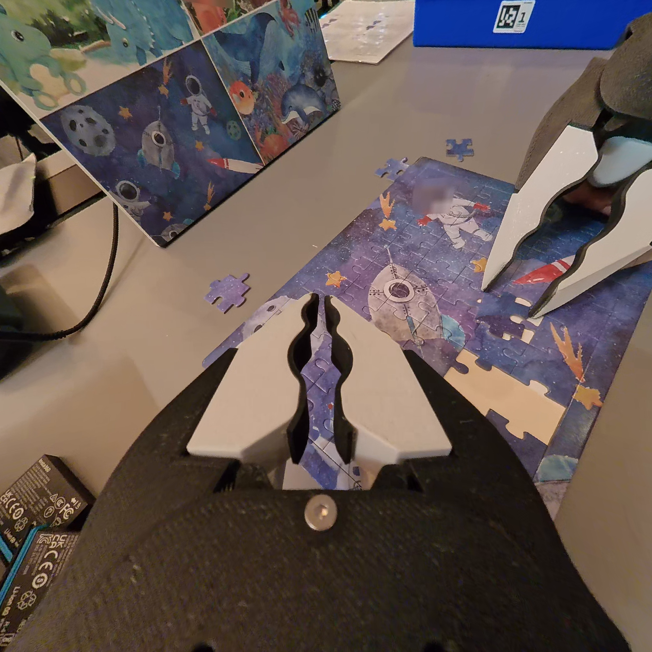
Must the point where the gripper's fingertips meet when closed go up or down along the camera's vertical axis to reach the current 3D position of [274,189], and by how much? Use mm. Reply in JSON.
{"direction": "up", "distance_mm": 133}

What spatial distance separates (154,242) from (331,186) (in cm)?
18.5

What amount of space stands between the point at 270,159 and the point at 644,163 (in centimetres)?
31.1

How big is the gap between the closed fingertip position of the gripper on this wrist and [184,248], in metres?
0.187

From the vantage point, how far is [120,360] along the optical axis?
0.688 feet

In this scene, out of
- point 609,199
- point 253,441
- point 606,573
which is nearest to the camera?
point 253,441

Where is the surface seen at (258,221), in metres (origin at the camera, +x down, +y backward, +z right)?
(-0.103, -0.272, -0.067)

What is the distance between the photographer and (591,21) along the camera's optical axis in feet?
1.133

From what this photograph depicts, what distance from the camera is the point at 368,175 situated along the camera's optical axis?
0.288m

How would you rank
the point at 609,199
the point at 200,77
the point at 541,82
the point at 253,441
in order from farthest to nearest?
the point at 541,82, the point at 200,77, the point at 609,199, the point at 253,441

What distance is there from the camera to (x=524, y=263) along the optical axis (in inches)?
8.29

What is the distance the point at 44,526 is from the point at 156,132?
0.941ft

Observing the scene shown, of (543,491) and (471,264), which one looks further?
(471,264)

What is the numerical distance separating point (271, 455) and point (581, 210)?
0.309 m

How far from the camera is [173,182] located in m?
0.255

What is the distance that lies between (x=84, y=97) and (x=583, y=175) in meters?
0.339

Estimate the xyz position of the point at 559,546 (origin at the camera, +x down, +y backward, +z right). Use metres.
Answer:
(0.040, -0.049, 0.042)

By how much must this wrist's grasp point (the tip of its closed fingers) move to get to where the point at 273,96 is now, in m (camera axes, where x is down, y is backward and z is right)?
(-0.235, -0.145, -0.057)

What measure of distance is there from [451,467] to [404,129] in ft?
1.237

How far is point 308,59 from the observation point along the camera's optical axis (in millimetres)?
312

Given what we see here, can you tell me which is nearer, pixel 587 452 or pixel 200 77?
pixel 587 452

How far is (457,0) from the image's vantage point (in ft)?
1.240

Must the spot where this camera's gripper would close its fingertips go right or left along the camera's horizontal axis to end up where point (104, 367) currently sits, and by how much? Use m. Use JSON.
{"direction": "left", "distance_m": 0.168}

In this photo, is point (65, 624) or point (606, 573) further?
point (606, 573)

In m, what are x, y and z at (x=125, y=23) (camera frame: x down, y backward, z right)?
(-0.226, -0.205, -0.150)

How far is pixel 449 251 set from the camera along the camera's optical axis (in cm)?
22.5

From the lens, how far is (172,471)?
0.060m
